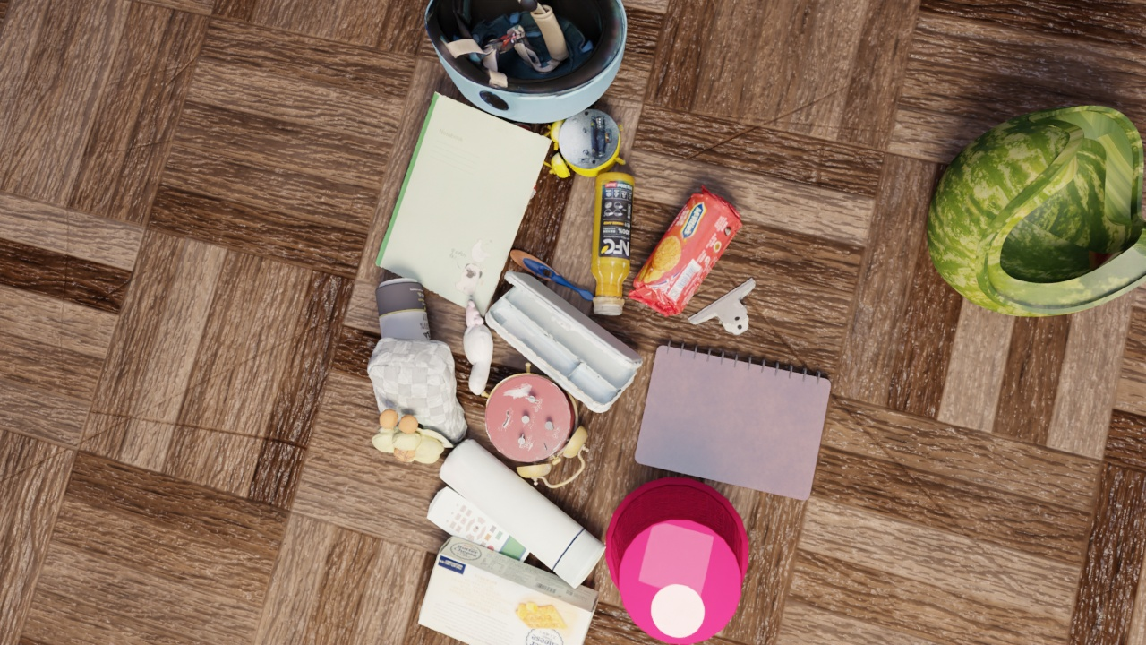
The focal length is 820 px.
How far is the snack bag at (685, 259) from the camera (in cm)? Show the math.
Opposite edges: (724, 199), (651, 308)
Real size across the view ≈ 17.2 cm
Size in the image = √((724 − 651)² + (308 − 199)²) = 131 px
Distance from the camera = focal length × real size ÷ size in the image = 820 × 17.2 ÷ 131 = 107.7 cm
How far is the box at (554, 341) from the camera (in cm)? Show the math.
Opposite edges: (504, 275), (634, 376)
Real size across the view ≈ 21.1 cm
Size in the image = √((634 − 504)² + (376 − 275)²) = 165 px
Distance from the camera = focal length × real size ÷ size in the image = 820 × 21.1 ÷ 165 = 104.9 cm
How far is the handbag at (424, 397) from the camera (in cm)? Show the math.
Opposite edges: (445, 342), (445, 447)
Real size across the view ≈ 13.2 cm
Size in the image = 447 − 342 = 105 px
Distance from the camera = focal length × real size ÷ size in the image = 820 × 13.2 ÷ 105 = 103.1 cm
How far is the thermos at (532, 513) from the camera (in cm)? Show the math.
Opposite edges: (448, 453), (593, 569)
Real size across the view ≈ 23.8 cm
Size in the image = √((593 − 448)² + (569 − 453)²) = 186 px
Distance from the camera = focal length × real size ÷ size in the image = 820 × 23.8 ÷ 186 = 104.9 cm
